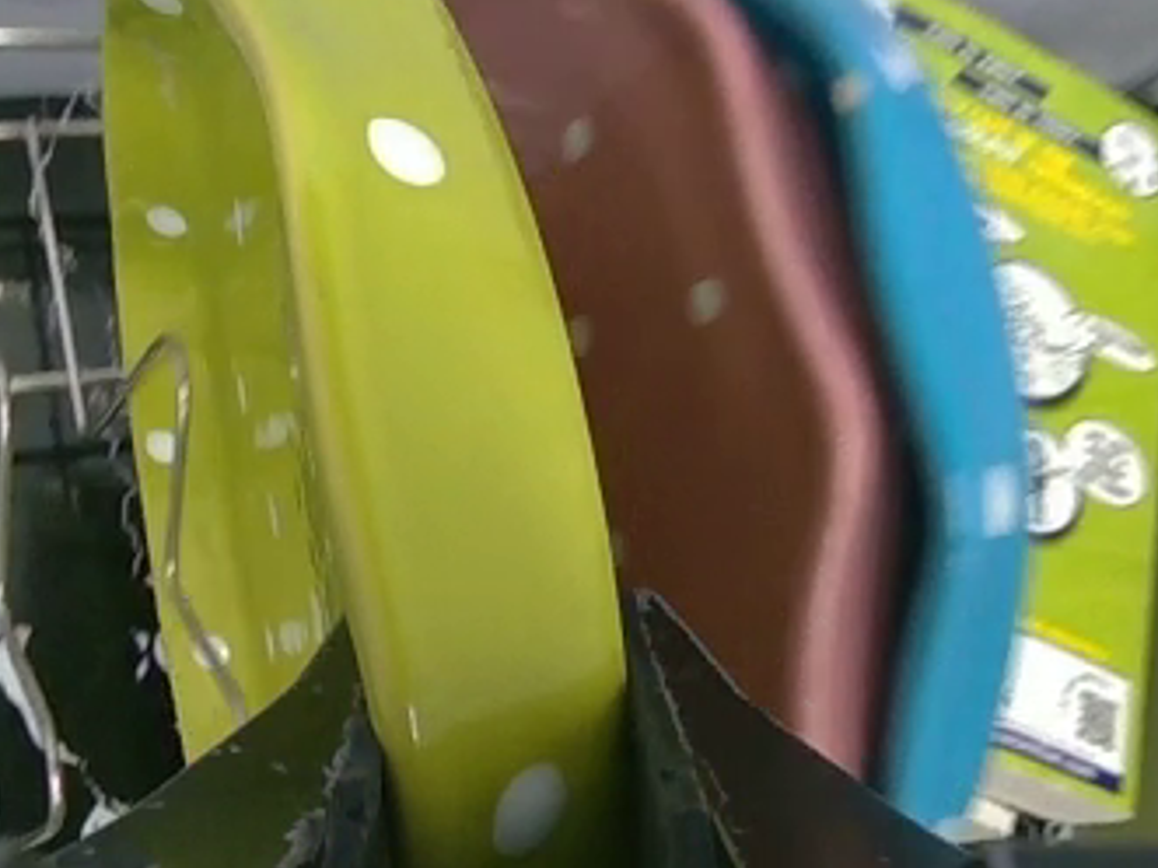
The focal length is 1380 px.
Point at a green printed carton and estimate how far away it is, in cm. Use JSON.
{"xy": [1072, 162], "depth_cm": 36.6}
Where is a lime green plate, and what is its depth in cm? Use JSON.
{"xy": [320, 201], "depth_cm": 10.2}
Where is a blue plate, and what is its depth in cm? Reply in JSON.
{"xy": [911, 197], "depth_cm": 15.4}
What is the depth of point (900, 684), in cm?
15.5
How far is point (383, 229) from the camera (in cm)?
10.3
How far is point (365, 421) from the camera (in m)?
0.099
